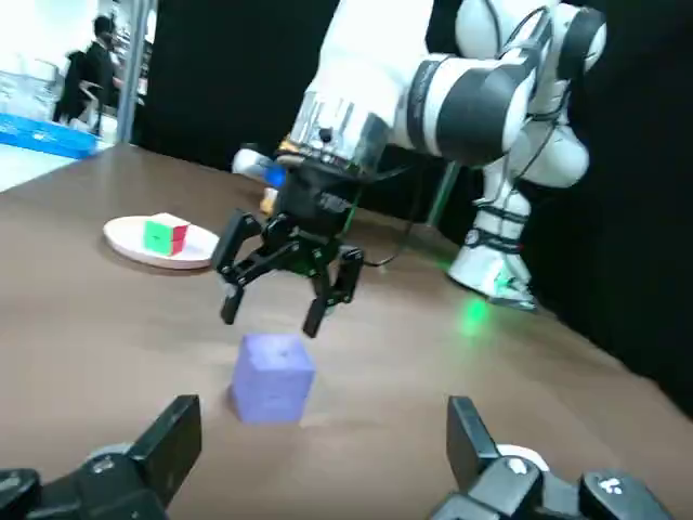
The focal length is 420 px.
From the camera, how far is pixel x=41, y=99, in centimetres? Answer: 114.3 centimetres
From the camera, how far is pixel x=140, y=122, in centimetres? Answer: 136.3 centimetres
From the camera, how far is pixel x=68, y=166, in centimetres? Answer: 97.2 centimetres
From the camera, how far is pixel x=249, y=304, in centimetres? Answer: 60.7 centimetres
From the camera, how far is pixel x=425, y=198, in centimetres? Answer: 167.1 centimetres
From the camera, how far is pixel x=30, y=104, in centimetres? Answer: 113.7 centimetres
